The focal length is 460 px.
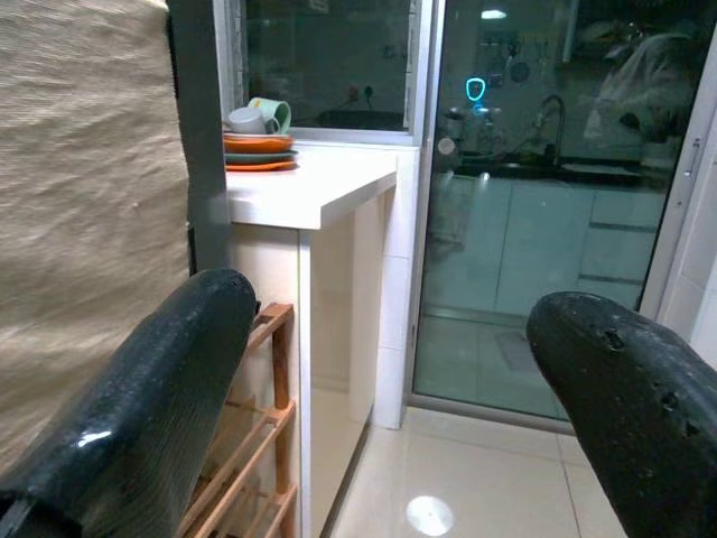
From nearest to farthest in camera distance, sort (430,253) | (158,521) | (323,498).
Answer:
1. (158,521)
2. (323,498)
3. (430,253)

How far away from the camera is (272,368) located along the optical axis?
2.363 ft

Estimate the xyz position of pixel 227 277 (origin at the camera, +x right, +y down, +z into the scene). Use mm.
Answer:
(-27, 3, 93)

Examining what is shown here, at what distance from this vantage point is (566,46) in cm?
104.2

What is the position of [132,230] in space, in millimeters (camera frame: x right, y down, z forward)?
(-191, -28, 378)

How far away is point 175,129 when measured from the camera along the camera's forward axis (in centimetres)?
41.6

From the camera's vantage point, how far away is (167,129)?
406 millimetres

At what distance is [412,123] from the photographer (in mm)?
1069

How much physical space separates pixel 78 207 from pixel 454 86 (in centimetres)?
97.2

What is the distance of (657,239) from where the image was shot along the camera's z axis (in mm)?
1103

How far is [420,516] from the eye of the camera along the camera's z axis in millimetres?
1014

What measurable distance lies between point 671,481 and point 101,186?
1.248ft

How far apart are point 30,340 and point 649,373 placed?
353mm

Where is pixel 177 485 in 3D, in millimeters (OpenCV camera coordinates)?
(-27, 32, 67)

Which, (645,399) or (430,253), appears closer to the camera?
(645,399)

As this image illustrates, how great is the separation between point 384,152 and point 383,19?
31.5cm

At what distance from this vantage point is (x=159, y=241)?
41.0cm

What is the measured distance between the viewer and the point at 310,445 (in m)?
0.786

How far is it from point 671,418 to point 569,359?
0.024 metres

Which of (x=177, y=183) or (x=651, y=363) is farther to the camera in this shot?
(x=177, y=183)

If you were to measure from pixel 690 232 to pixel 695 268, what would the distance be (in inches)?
3.29

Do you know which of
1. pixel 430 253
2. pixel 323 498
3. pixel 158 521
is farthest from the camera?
pixel 430 253

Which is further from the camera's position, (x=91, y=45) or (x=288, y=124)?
(x=288, y=124)
